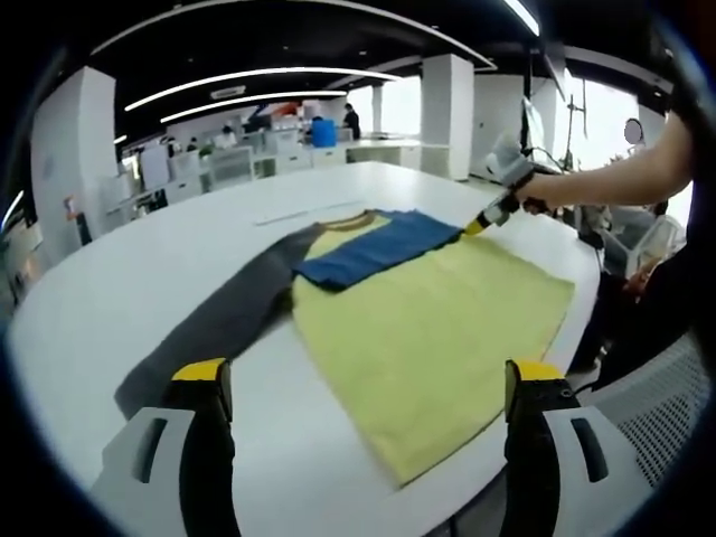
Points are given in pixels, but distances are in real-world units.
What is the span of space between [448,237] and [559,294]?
0.220m

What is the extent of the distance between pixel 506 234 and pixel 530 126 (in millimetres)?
573

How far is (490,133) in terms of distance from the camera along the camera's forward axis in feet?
12.925

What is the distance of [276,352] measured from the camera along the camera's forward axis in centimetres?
21.1

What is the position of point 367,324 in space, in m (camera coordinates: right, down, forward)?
(0.000, 0.066, 0.244)

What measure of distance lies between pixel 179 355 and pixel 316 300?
0.597 ft

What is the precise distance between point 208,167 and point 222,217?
1753mm

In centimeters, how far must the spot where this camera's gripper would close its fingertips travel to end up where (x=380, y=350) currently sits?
9.8

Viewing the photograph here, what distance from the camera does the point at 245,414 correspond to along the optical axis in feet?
0.491

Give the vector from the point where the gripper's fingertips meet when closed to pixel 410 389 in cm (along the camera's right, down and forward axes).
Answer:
(3.9, 5.7, 5.4)

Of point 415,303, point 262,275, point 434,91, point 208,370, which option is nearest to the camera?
point 208,370

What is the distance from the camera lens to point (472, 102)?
357.4 cm

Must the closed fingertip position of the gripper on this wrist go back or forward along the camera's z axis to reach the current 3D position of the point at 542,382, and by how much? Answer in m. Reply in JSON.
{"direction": "back", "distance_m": 0.056}

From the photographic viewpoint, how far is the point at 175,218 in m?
0.601

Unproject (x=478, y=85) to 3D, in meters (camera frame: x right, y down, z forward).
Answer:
(2.393, -3.815, 3.643)

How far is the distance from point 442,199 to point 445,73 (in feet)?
14.151

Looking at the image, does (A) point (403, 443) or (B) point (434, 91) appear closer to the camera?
(A) point (403, 443)

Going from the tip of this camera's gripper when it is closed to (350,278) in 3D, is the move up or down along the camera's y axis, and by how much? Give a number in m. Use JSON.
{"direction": "up", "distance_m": 0.030}

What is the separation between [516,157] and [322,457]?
17.75 inches

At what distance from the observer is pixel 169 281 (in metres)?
0.305

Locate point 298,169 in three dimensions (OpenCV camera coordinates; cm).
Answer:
(-71.3, -95.8, 224.8)

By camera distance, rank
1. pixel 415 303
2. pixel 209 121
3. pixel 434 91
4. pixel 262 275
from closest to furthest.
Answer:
1. pixel 415 303
2. pixel 262 275
3. pixel 434 91
4. pixel 209 121

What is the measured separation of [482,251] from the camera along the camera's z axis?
37.9cm

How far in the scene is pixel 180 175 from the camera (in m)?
1.650

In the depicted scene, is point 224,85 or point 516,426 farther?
point 224,85

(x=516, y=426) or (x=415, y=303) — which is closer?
(x=516, y=426)

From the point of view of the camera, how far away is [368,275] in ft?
1.045
